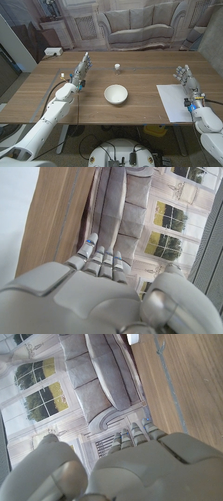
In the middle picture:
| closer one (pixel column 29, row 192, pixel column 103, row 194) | Pixel column 29, row 192. |
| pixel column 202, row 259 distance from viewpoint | 1.259 m. |
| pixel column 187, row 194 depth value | 0.666 m. |
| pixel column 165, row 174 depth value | 0.640 m. |
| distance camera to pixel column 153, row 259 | 0.712 m. |
